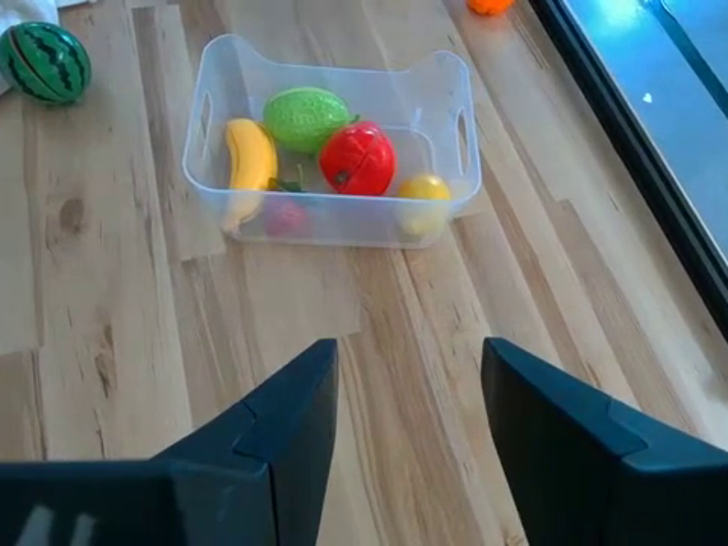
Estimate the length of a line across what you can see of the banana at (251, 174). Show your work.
Real size ≈ 3.3 cm
Edges: (231, 174), (275, 176)
Size in the image = √((275 - 231)² + (176 - 174)²) = 44 px
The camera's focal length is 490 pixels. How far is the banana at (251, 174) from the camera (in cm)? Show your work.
Distance from the camera = focal length × real size / size in the image = 490 × 3.3 / 44 = 36.8 cm
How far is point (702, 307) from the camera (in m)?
0.40
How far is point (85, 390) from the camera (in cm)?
32.6
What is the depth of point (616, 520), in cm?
5.8
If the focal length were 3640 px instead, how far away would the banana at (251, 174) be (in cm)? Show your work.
Distance from the camera = focal length × real size / size in the image = 3640 × 3.3 / 44 = 273.0 cm
